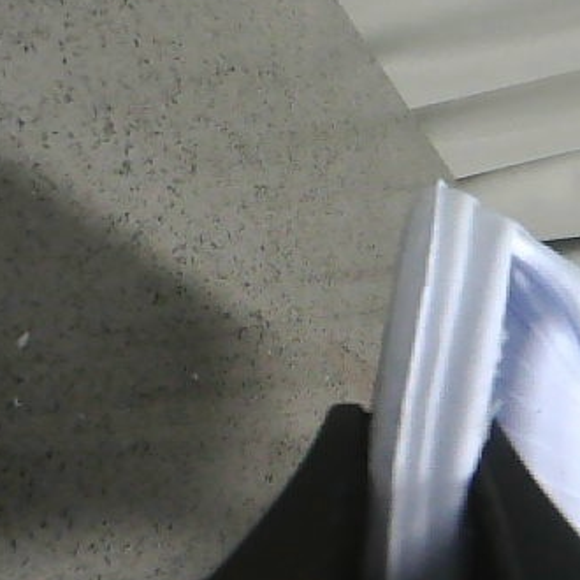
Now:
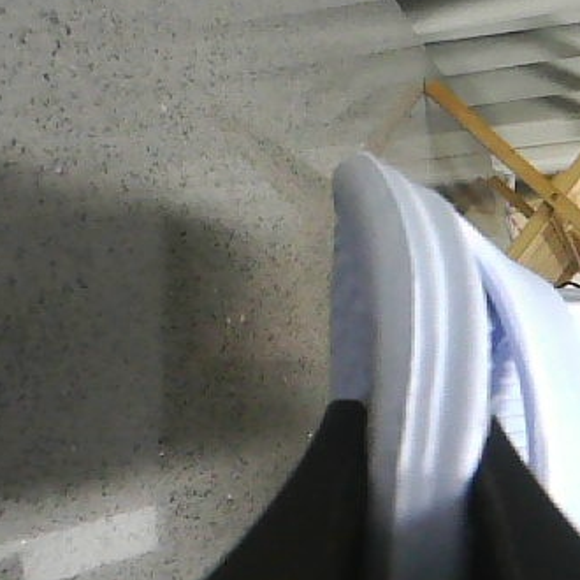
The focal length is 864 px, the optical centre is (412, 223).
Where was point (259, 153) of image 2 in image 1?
hidden
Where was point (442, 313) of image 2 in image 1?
moved
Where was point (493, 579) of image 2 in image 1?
on the gripper
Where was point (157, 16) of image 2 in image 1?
[331, 304]
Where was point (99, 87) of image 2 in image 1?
[291, 368]
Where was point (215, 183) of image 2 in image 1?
hidden
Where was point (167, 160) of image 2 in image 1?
hidden
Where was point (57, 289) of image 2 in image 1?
hidden
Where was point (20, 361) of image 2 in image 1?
out of view
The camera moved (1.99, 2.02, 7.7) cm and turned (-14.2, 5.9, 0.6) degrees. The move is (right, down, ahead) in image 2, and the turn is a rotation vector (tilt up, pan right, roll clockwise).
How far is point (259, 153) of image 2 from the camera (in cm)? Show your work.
Match in image 1: hidden, so can't triangulate
Depth by eye ~ 48.7 cm
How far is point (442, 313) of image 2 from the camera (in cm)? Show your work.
Match in image 1: it moved, so can't triangulate
Depth by eye ~ 10.3 cm
